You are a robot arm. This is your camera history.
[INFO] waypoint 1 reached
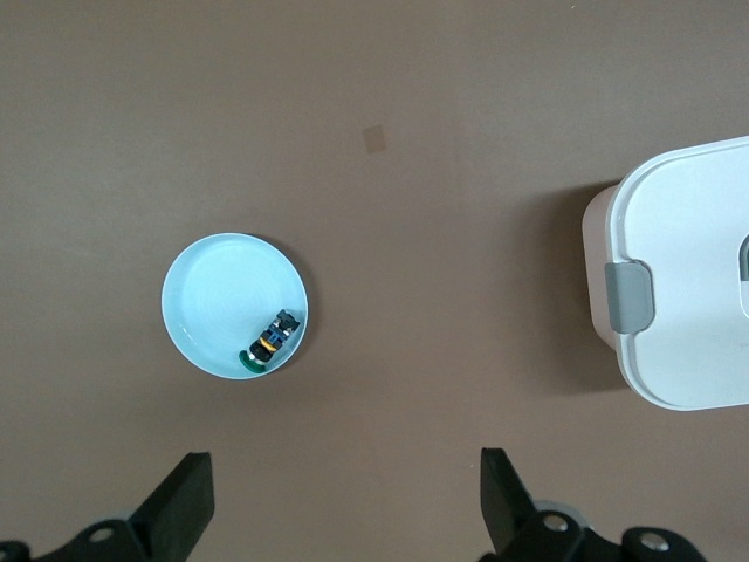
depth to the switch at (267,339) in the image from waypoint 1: 54.4 centimetres
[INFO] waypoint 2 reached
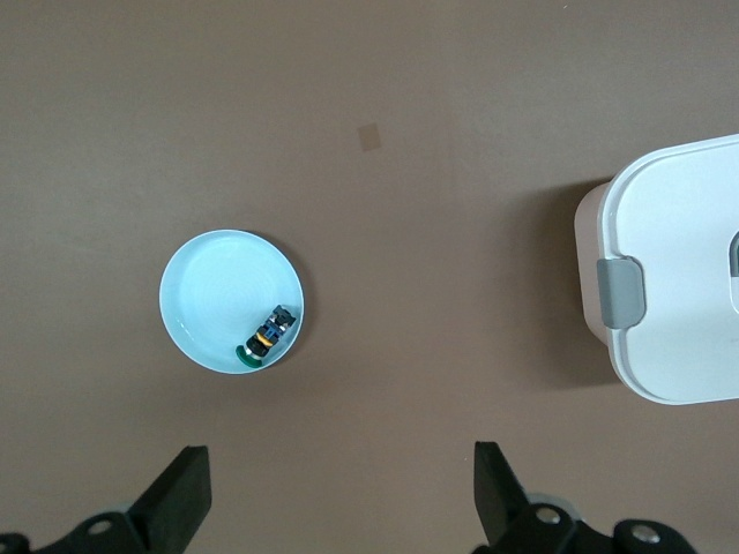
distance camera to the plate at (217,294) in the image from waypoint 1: 57.7 centimetres
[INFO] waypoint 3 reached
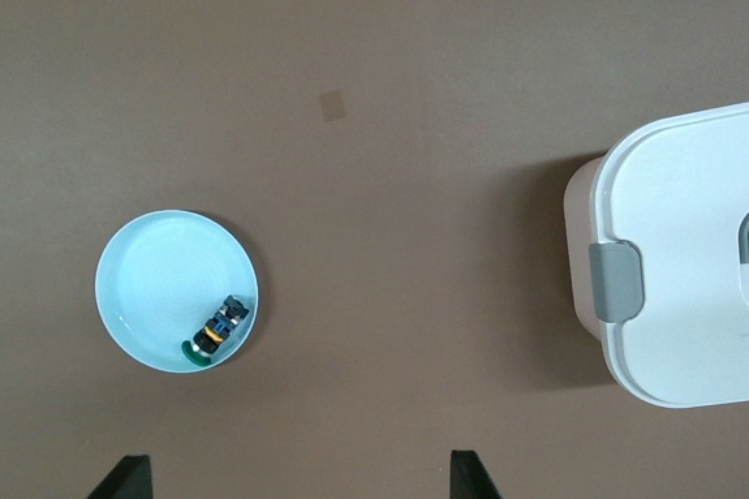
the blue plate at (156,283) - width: 18.7 centimetres
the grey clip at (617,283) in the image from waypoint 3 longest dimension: 6.5 centimetres
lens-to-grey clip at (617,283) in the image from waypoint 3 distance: 40.1 centimetres
